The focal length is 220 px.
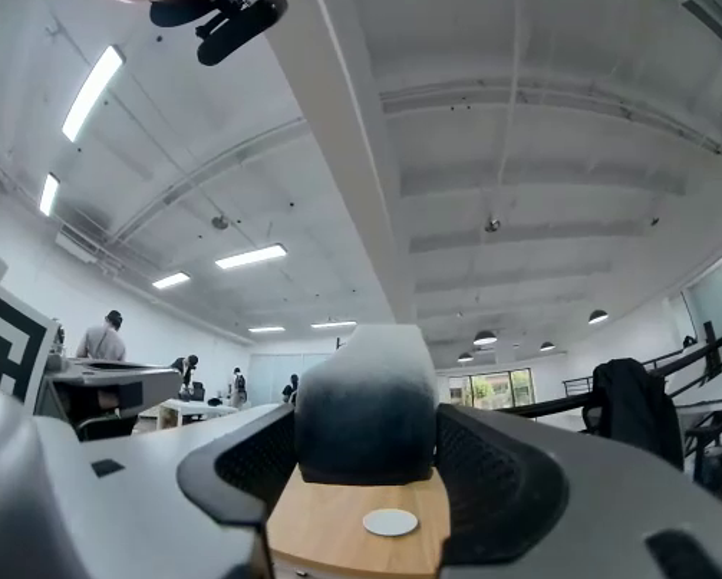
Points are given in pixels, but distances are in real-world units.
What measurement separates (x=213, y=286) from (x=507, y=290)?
27.083ft

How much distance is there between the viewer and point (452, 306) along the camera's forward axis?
617.3 centimetres

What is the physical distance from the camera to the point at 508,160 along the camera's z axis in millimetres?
2373

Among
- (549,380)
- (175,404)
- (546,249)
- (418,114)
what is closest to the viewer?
(418,114)

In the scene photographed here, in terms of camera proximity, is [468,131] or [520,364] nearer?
[468,131]

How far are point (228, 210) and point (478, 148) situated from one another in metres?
3.88

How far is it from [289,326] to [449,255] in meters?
6.13

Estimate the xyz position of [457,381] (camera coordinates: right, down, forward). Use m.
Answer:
(3.482, 3.295, 7.061)

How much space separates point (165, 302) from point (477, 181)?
764.5 centimetres

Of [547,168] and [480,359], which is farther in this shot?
[480,359]

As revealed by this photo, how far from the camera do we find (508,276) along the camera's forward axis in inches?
191.41

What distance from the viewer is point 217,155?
7.044ft

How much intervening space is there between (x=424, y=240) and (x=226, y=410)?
523.9 centimetres

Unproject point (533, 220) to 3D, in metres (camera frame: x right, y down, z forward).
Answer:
(3.168, -1.309, 3.317)

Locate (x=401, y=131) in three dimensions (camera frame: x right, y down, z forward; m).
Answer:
(0.469, -1.870, 2.245)

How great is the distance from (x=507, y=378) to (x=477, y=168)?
278.01 inches

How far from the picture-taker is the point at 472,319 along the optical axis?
6.65m

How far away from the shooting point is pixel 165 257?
14.007ft

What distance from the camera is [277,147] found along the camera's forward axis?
2144 millimetres

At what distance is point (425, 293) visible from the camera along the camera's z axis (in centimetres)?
552.9

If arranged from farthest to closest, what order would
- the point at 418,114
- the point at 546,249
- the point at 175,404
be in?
the point at 546,249 > the point at 175,404 > the point at 418,114

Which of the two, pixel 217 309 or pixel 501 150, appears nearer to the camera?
pixel 501 150

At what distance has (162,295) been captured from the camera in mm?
4805
